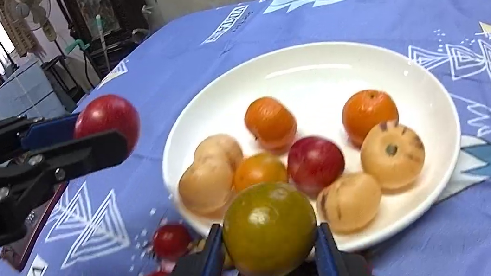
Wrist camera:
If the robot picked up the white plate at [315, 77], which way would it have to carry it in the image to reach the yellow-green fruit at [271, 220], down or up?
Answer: down
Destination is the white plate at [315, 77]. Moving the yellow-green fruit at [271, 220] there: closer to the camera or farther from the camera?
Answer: farther
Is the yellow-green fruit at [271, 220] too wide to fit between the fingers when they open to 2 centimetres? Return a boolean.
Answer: true
